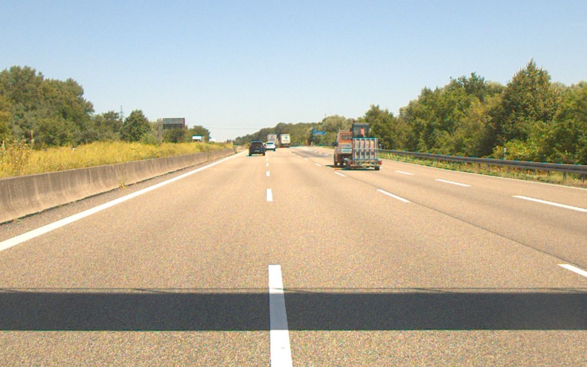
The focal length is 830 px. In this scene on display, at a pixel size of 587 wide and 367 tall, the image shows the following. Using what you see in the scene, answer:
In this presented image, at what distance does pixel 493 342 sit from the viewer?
6.65 metres

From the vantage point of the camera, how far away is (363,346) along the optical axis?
6412 millimetres

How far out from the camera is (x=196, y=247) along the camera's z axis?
40.7 feet

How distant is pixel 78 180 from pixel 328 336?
16.4m

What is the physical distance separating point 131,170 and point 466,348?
25236 mm

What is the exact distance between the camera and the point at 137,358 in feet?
20.0

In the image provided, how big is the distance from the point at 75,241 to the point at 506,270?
6.61 meters

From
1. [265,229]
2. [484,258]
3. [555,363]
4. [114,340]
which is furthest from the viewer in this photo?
[265,229]

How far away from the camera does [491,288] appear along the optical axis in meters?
8.95

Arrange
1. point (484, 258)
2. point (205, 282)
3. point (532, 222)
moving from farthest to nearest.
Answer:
point (532, 222) > point (484, 258) > point (205, 282)

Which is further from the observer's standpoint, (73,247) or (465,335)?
(73,247)

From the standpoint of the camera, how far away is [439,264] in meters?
11.0

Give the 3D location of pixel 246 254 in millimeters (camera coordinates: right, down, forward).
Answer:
(-658, 946, 11803)

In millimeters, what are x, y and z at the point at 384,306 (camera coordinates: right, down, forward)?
(875, 1126, 8067)

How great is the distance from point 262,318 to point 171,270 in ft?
10.2

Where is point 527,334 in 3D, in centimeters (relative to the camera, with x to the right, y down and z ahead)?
(190, 117, 681)

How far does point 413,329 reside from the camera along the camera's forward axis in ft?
23.2

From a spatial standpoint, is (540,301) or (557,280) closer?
(540,301)

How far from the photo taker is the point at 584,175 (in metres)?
33.2

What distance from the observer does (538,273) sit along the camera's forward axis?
10187 mm

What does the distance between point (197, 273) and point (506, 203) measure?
551 inches

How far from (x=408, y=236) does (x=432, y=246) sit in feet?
4.56

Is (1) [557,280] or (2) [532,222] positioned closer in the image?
(1) [557,280]
